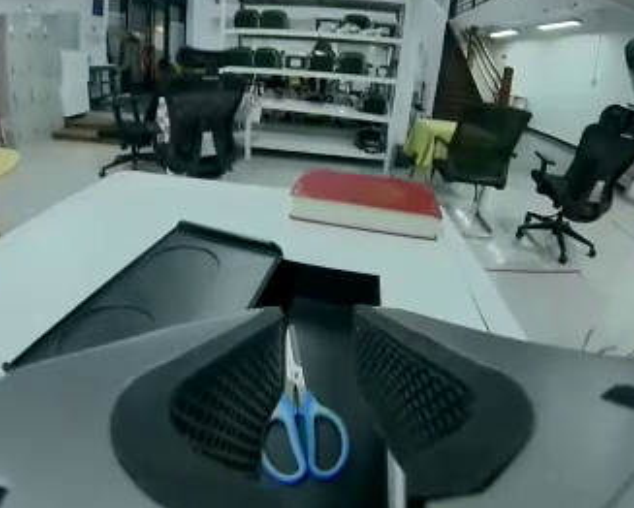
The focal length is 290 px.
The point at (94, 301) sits 24 cm from the camera.
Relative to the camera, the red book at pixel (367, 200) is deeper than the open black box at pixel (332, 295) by 15 cm.
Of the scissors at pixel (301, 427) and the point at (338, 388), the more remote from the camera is the point at (338, 388).
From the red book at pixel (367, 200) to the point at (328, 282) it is 22 cm.
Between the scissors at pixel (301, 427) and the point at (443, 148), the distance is 239 cm.
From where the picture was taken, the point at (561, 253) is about 184 cm away.
